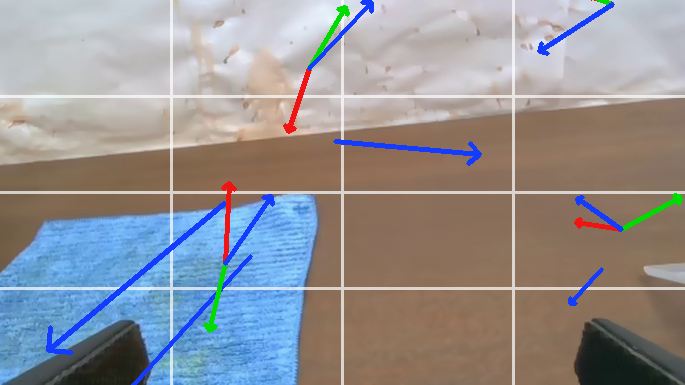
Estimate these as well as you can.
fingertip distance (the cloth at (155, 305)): 30.2 cm
